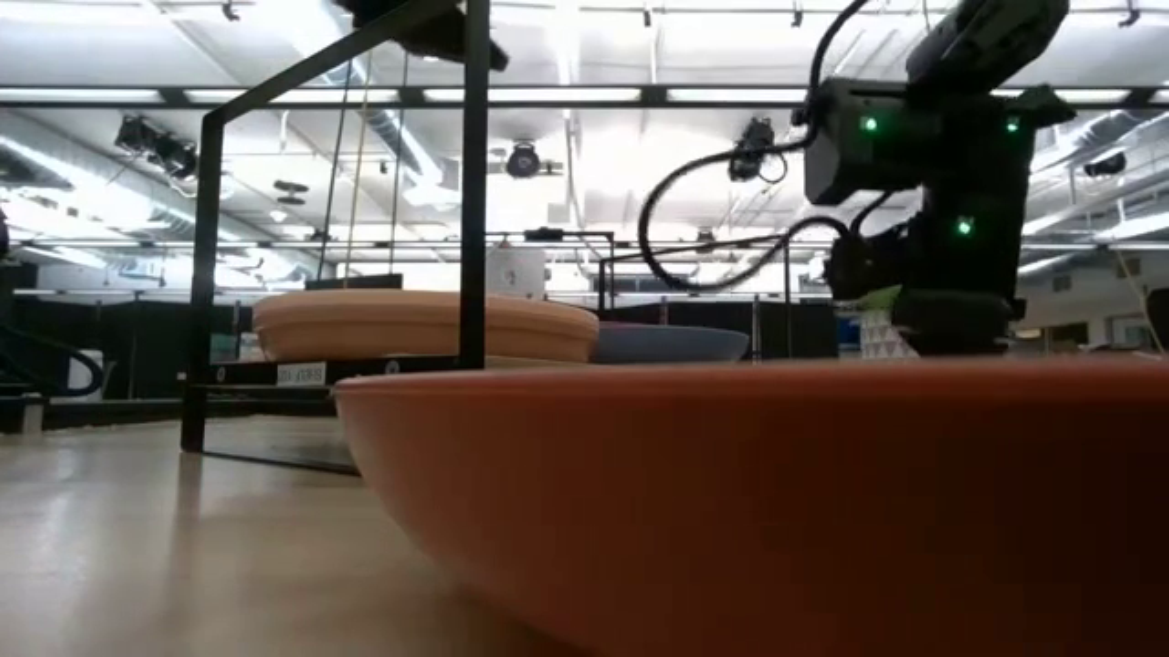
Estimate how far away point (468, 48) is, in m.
0.386
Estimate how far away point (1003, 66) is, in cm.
35.6
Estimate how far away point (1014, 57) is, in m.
0.354
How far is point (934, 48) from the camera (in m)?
0.381
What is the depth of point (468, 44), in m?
0.385
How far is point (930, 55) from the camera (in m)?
0.385
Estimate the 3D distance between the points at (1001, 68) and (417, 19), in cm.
35.8
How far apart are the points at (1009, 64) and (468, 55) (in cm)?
33.2
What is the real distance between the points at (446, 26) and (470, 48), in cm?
1.9
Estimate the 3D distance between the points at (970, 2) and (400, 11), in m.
0.346
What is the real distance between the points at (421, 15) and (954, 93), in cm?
34.8
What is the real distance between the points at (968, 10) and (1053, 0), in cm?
5.2
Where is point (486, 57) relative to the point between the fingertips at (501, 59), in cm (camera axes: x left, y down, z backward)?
0.8, 0.4, 1.1
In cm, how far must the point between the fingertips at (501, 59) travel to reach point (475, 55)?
2.0
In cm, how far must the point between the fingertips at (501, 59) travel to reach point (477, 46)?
2.0
